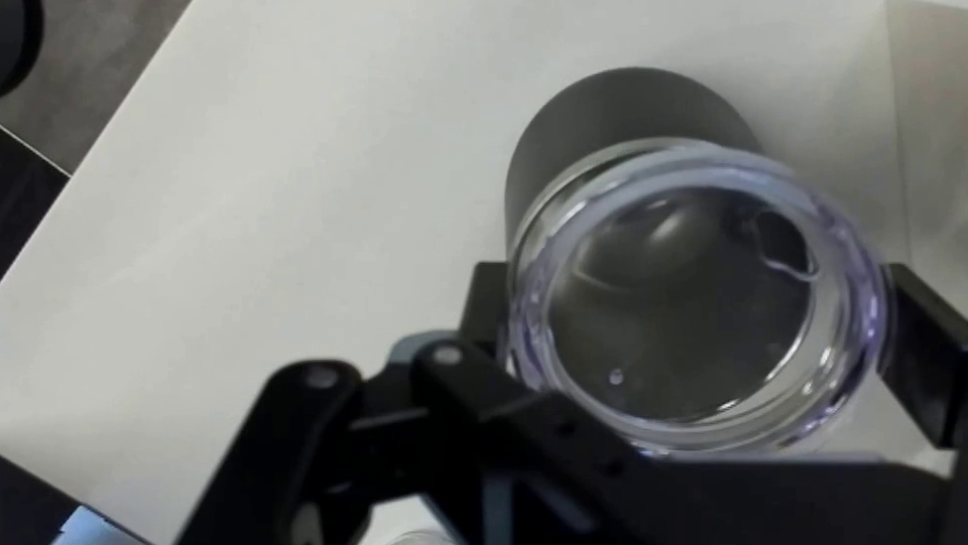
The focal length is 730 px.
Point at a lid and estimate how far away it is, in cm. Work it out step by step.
Location: (698, 301)
Opposite edges: (555, 220), (858, 385)
Apparent span = sqrt((858 - 555)^2 + (385 - 220)^2) = 345 px
Physical span ≈ 7.8 cm
Distance = focal length * physical span / apparent span = 730 * 7.8 / 345 = 16.5 cm
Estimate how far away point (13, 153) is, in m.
1.283
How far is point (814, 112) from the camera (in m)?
0.279
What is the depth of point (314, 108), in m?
0.282
